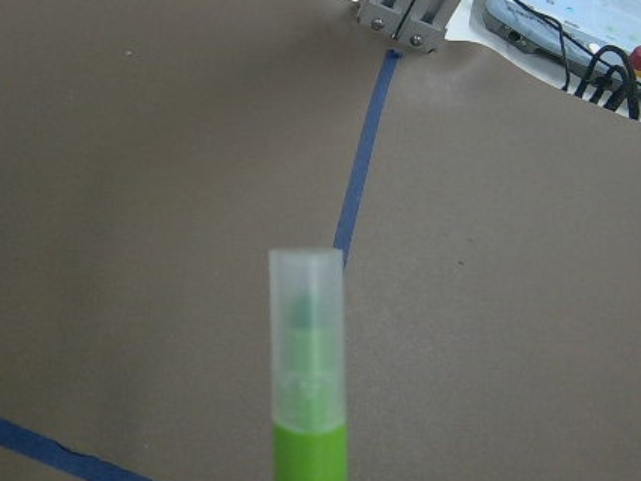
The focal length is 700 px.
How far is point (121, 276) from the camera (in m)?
0.36
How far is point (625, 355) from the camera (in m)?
0.42
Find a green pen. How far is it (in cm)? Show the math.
Location: (306, 276)
Opposite edges: (273, 381), (343, 379)
Size in pixels = √((343 − 273)² + (381 − 379)²) = 70 px
Physical size ≈ 1.5 cm
Distance = focal length × physical size ÷ size in pixels = 700 × 1.5 ÷ 70 = 15.0 cm
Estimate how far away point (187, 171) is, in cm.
41.7
